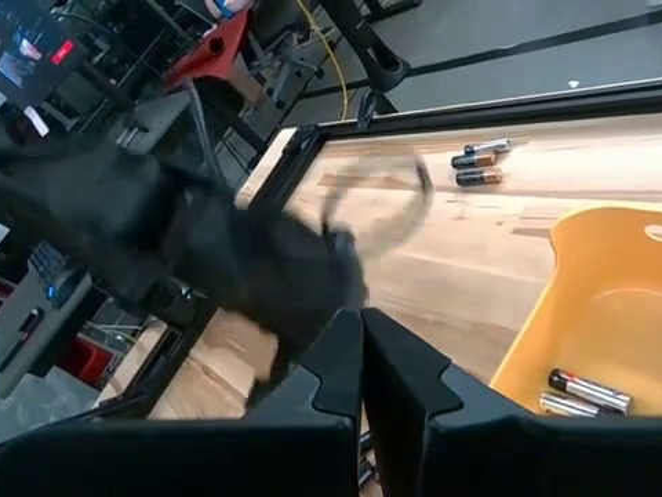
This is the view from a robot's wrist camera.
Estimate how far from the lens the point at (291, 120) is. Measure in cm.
It's roughly 318.5 cm from the lens.
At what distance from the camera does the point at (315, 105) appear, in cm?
Roughly 307.3 cm from the viewpoint.
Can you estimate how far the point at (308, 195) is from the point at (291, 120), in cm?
Roughly 262.0 cm.
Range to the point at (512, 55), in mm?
Close to 2032 mm.
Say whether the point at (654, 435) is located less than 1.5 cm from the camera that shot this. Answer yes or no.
No.
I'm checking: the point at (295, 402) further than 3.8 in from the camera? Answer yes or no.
No.
